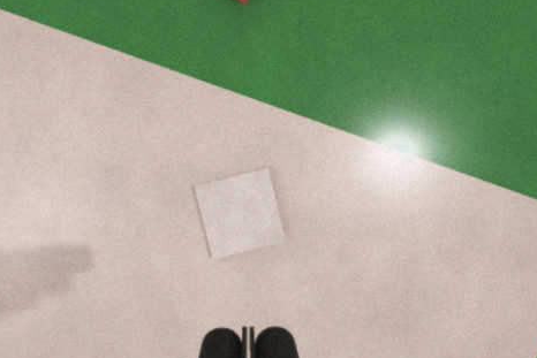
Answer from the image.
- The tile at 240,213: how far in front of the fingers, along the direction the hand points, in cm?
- Approximately 22.5 centimeters.
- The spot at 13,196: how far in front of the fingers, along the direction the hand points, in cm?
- Approximately 23.3 centimeters.
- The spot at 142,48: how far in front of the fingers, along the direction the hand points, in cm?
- Approximately 23.8 centimeters.
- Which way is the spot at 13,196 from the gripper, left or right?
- Left, judging by the image.
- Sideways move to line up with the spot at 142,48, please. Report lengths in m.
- Something like 0.089 meters left.
